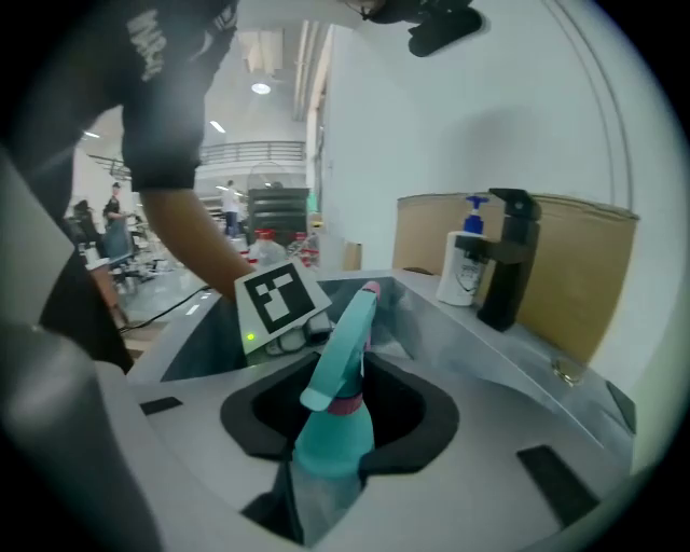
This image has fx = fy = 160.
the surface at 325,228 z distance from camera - 219.3 cm
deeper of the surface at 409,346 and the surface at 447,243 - the surface at 409,346
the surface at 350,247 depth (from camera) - 111.1 cm
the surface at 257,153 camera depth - 400.6 cm
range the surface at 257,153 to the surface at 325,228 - 425.8 cm
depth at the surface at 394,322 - 36.3 cm
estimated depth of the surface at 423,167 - 43.4 cm
